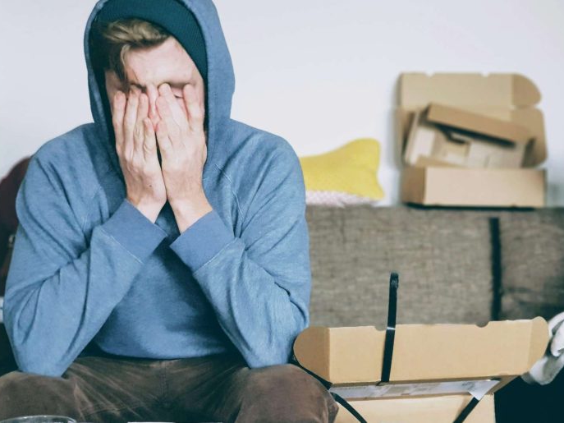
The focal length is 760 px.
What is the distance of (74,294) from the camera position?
121 cm

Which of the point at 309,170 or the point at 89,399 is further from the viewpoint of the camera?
the point at 309,170

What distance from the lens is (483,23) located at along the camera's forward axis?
2.39 m

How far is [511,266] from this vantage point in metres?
1.94

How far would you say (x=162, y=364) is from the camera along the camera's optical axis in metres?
1.31

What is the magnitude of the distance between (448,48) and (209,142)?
49.8 inches

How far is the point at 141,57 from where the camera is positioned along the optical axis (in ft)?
4.20

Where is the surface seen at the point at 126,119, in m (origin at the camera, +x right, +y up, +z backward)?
(-0.26, 0.15, -1.27)

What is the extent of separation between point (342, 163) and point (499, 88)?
0.59 metres

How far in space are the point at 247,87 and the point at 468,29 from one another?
0.72 meters

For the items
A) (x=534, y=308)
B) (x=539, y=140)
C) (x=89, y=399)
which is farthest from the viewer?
(x=539, y=140)

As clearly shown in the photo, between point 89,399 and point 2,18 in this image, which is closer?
point 89,399

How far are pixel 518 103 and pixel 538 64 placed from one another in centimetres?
18

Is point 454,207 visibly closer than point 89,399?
No

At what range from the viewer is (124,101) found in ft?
4.20

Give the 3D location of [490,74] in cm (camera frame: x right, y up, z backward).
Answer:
(64, 42, -232)

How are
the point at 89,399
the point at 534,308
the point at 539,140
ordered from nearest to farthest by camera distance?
the point at 89,399, the point at 534,308, the point at 539,140

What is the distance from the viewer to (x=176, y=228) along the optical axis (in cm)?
134

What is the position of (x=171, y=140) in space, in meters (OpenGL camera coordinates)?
(-0.19, 0.12, -1.27)

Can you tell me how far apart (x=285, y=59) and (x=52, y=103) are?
716mm

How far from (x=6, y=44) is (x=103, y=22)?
3.48 ft

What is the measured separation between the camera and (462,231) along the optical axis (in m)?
2.01

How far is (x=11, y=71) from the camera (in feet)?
7.45
